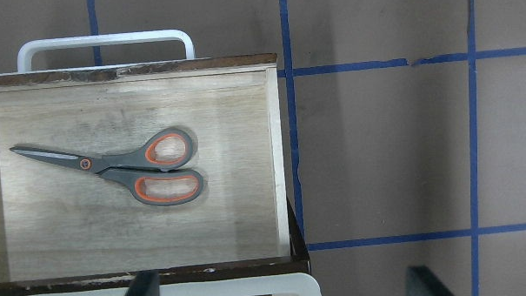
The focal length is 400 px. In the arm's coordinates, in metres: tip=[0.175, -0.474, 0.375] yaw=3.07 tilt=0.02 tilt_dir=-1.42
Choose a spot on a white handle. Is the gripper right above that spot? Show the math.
White handle: pixel (34, 46)
Going straight down, the gripper lands at: (263, 167)
Error right in the image ≈ -0.221 m
Error up in the image ≈ 0.126 m
Image right, in the arm's axes = (cos(yaw), sin(yaw)) = (cos(3.07), sin(3.07)) = (-0.997, 0.072)
Image up, in the arm's axes = (-sin(yaw), cos(yaw)) = (-0.072, -0.997)
Move = error right × image right + error up × image up = -0.221 × (-0.997, 0.072) + 0.126 × (-0.072, -0.997) = (0.211, -0.142) m
New position = tip + move = (0.175, -0.474) + (0.211, -0.142) = (0.386, -0.616) m
Length of the move = √(0.211² + (-0.142)²) = 0.254 m
Lined up (within 0.02 m)? 0.254 ≥ 0.02, so no
